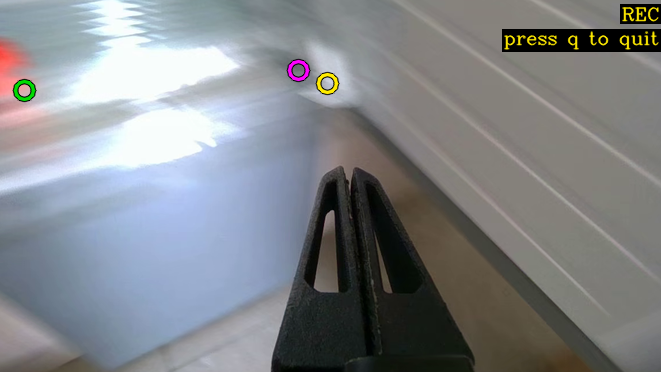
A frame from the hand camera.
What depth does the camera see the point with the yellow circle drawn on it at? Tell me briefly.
0.506 m or so.
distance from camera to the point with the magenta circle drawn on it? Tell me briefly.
About 0.571 m from the camera.
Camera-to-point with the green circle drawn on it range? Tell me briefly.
It's roughly 0.454 m from the lens.
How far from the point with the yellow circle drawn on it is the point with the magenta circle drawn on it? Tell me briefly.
Roughly 0.088 m in a straight line.
